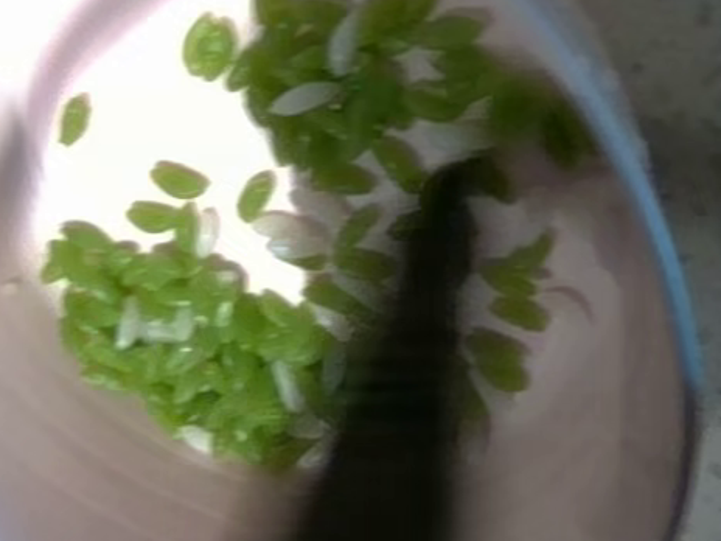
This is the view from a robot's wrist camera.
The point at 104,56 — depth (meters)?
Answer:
The point at 104,56 appears at a camera distance of 0.137 m.
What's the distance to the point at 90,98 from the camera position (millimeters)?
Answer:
The distance between the lens and the point at 90,98 is 141 mm.
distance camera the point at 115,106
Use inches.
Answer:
Seen from the camera, the point at 115,106 lies at a depth of 5.5 in.
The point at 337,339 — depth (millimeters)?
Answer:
The point at 337,339 is at a depth of 147 mm.
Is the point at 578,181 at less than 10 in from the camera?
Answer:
Yes
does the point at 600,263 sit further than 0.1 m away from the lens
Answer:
Yes
